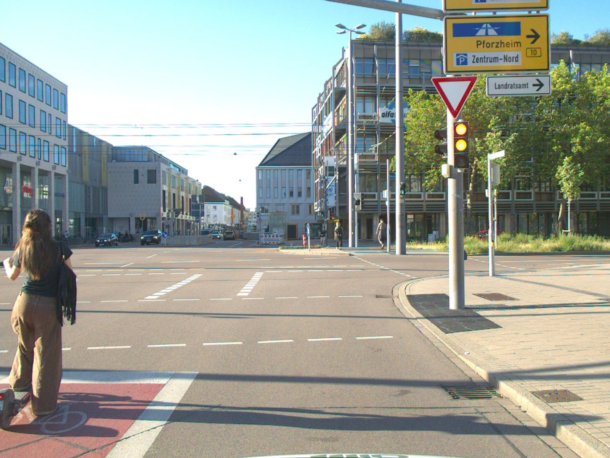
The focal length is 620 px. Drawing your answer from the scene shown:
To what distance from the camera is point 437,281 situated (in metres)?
16.4

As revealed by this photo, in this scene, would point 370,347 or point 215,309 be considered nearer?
point 370,347

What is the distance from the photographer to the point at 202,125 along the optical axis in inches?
1329

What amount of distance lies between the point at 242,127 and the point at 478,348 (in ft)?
91.4

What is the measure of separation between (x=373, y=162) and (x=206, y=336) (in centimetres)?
5923

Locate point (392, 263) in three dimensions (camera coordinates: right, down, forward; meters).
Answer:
(3.38, 1.27, 23.62)

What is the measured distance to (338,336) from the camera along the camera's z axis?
8517mm

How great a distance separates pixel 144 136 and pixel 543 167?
38685mm

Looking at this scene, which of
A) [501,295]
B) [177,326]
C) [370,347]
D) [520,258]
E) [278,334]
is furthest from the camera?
[520,258]

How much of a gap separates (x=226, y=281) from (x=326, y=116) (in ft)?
186

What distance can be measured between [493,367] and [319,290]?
26.7ft

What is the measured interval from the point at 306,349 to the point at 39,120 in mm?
78856

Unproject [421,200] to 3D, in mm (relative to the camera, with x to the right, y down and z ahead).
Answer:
(12728, -3014, 67115)

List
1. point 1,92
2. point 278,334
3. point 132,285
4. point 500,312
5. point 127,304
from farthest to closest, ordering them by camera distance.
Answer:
1. point 1,92
2. point 132,285
3. point 127,304
4. point 500,312
5. point 278,334

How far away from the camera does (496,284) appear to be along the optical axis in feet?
49.5

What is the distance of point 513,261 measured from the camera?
24.8 meters

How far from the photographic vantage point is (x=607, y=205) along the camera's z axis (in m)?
68.0

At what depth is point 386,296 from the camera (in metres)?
13.4

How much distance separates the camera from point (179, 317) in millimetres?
10269

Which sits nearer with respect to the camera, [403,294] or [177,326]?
[177,326]

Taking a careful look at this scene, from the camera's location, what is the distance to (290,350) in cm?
752

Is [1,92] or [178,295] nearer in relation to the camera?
[178,295]

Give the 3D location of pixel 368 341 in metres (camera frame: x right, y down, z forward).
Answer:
(0.84, 1.42, 8.15)
